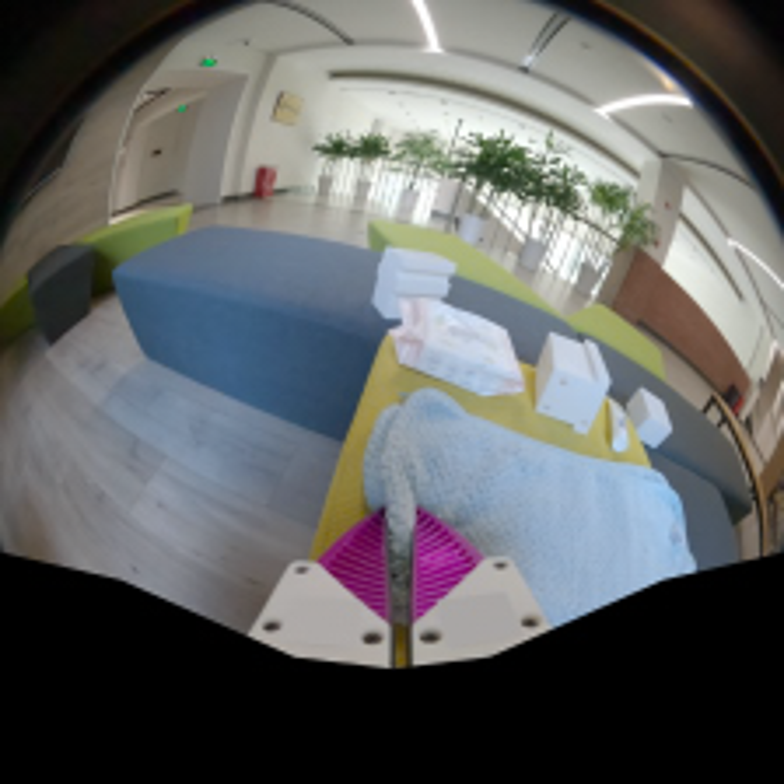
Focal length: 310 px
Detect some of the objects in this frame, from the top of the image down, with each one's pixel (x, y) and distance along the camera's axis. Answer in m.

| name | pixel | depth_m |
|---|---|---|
| green potted plant | [330, 148] | 4.663 |
| green potted plant | [372, 148] | 4.596 |
| green potted plant | [418, 155] | 4.549 |
| green potted plant | [484, 162] | 2.825 |
| red fire extinguisher box | [264, 180] | 3.787 |
| green potted plant | [554, 187] | 2.787 |
| green potted plant | [614, 218] | 2.817 |
| white box | [407, 260] | 0.457 |
| green upholstered bench | [477, 267] | 1.008 |
| white tissue package | [400, 271] | 0.464 |
| green upholstered bench | [600, 323] | 1.020 |
| blue upholstered bench | [288, 327] | 0.520 |
| white tissue package | [435, 337] | 0.318 |
| white box | [572, 383] | 0.291 |

